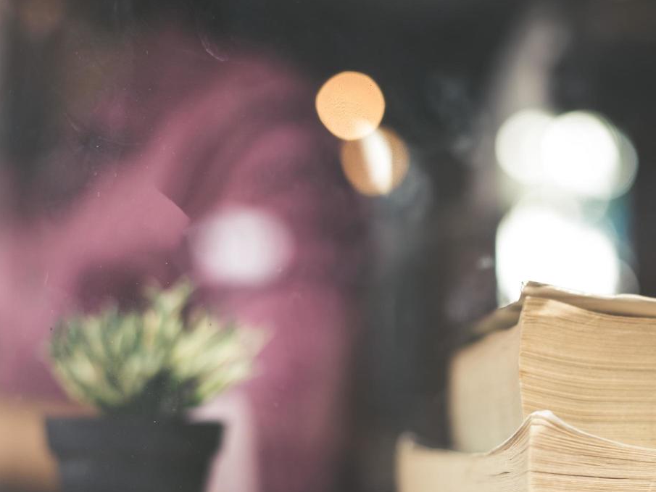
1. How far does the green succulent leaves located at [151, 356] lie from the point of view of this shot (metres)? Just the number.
0.602
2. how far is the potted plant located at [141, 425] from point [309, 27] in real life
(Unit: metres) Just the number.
0.250
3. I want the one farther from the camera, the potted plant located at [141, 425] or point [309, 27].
point [309, 27]
